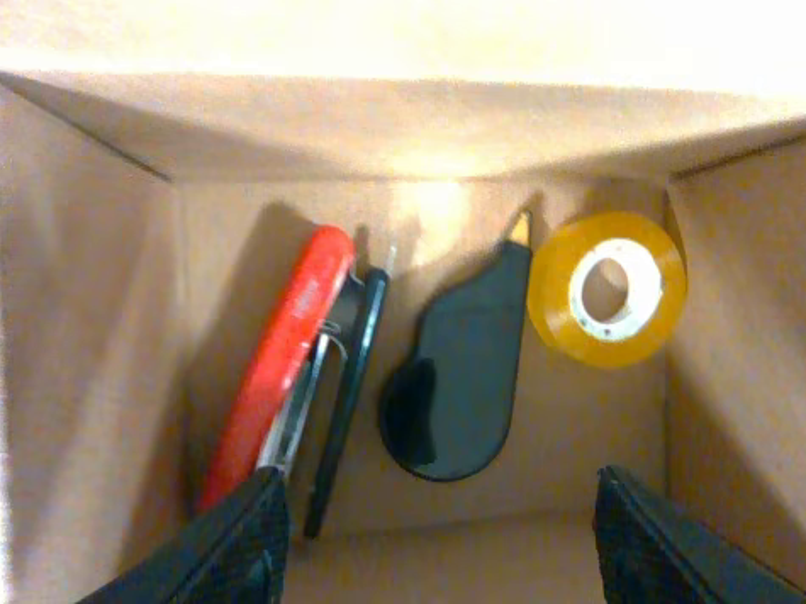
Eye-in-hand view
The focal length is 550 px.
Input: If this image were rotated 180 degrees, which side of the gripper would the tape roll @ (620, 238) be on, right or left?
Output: Left
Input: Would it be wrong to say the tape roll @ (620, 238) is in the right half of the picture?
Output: No
